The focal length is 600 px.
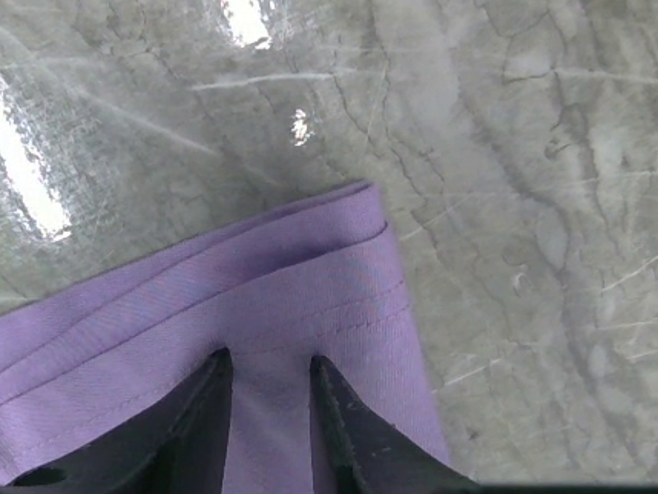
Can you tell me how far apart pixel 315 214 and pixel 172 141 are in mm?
36

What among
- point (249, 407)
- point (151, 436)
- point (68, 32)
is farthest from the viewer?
point (249, 407)

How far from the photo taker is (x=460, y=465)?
168 mm

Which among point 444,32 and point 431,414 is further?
point 431,414

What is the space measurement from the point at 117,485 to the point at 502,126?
0.391 ft

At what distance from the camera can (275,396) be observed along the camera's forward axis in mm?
152

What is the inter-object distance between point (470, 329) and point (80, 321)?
0.099 meters

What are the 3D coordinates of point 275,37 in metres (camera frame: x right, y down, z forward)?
(-0.012, -0.046, 0.135)

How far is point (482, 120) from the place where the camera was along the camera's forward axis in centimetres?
14.7

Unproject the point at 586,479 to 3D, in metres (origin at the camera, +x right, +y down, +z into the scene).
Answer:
(0.076, 0.069, 0.176)

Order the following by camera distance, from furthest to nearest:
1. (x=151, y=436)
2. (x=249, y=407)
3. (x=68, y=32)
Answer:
(x=249, y=407), (x=68, y=32), (x=151, y=436)

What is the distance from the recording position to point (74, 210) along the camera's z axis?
0.445 ft

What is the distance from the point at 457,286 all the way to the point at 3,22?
120 mm

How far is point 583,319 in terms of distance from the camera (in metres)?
0.163

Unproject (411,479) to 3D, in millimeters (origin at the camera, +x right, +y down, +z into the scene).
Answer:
(10, 29, 74)

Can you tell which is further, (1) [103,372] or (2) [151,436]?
(1) [103,372]

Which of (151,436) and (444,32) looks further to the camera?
(444,32)

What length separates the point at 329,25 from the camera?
5.35 inches

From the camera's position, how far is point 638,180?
0.513 ft

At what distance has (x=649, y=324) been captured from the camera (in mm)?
167

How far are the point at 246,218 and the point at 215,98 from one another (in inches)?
1.09

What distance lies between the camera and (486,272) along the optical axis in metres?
0.156
